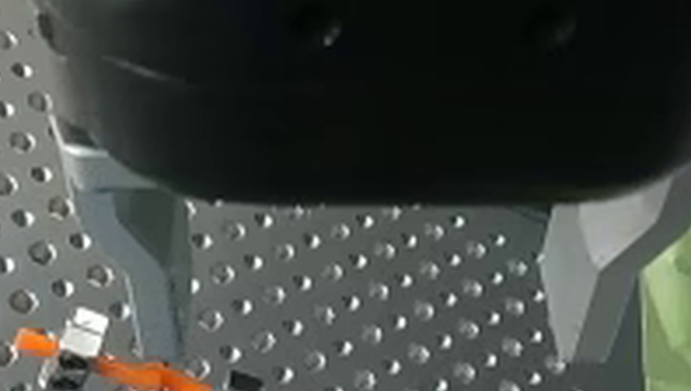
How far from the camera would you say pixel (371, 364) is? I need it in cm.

37.9 centimetres

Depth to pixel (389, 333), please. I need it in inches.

15.4 inches

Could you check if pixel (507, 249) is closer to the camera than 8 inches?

no

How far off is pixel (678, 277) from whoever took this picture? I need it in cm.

47.8 centimetres

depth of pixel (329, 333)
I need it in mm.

379 millimetres

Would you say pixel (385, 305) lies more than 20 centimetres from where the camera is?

yes

